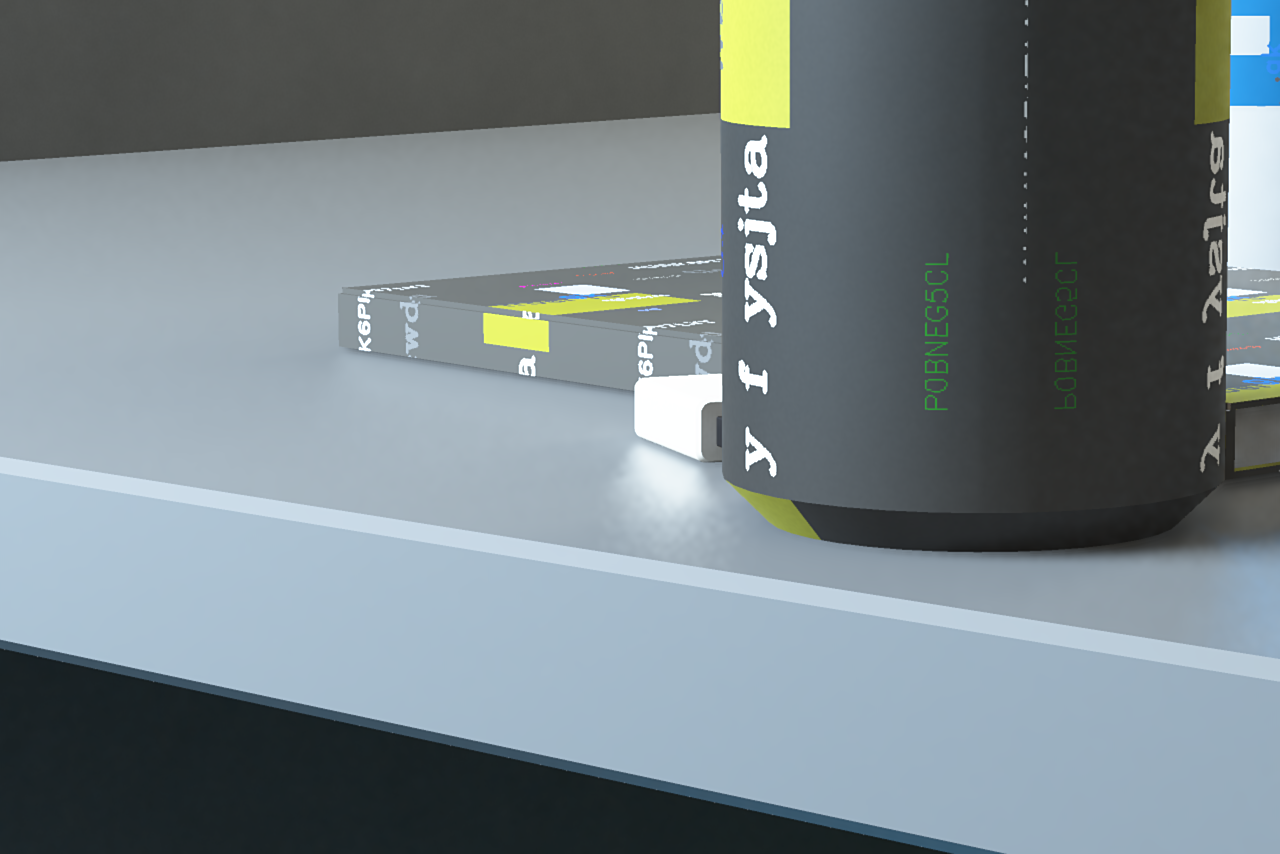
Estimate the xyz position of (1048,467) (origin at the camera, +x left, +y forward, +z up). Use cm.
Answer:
(-5.1, 46.9, -0.5)

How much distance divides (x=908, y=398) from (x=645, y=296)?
211 millimetres

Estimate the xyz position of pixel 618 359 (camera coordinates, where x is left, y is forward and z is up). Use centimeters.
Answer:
(0.4, 63.4, 1.1)

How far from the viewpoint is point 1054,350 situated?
0.467 metres

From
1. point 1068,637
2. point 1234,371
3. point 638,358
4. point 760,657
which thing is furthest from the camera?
point 638,358

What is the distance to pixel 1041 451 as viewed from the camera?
0.469 metres

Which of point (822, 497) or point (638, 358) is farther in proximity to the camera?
point (638, 358)

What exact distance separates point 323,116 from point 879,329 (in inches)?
33.77

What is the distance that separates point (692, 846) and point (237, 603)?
97.1cm

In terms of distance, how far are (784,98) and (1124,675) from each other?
0.310ft

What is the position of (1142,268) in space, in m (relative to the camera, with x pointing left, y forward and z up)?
(-0.063, 0.471, 0.020)

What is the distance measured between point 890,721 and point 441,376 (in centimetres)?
22.5

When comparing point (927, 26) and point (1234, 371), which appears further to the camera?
point (1234, 371)

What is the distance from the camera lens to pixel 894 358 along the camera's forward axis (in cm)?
46.9

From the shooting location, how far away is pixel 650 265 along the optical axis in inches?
28.92

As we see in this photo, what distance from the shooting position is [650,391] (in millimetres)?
571

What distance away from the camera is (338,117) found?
1.316 meters

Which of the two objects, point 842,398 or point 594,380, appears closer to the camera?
point 842,398

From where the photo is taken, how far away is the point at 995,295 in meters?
0.466

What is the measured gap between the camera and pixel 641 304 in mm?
664

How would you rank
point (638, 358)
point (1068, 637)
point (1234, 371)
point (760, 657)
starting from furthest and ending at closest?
1. point (638, 358)
2. point (1234, 371)
3. point (760, 657)
4. point (1068, 637)

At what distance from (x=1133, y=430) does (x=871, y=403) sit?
0.109ft

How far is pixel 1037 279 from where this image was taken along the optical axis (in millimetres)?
466
